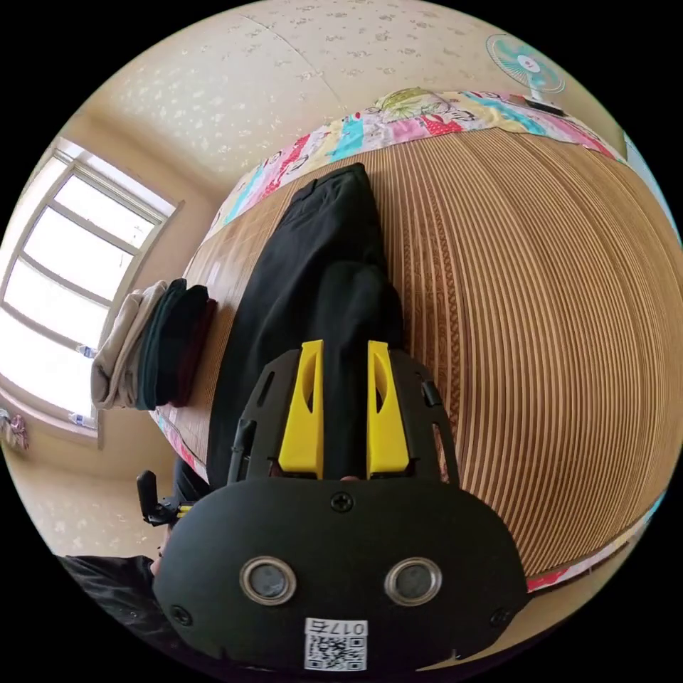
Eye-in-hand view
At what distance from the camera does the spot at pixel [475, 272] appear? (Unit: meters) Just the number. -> 0.197
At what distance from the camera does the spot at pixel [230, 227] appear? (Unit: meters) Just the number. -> 0.703
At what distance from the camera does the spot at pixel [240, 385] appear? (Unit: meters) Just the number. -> 0.305
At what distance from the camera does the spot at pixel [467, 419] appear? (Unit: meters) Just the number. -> 0.161
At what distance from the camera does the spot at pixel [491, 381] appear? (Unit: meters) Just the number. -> 0.160
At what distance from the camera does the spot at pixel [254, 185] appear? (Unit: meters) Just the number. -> 0.816
